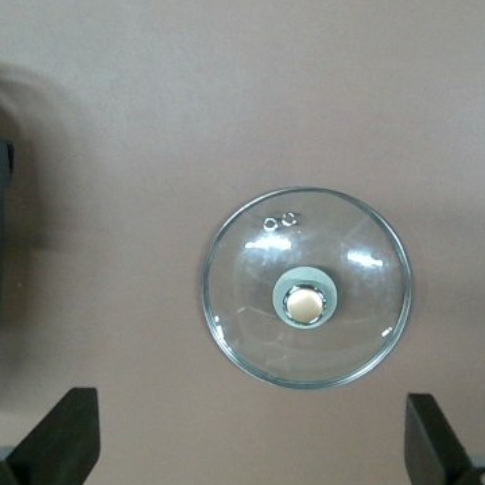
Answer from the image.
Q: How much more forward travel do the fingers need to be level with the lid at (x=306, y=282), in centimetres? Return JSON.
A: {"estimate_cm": 38.9}
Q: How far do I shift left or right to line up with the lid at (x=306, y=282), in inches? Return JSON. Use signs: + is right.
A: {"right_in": 1.2}
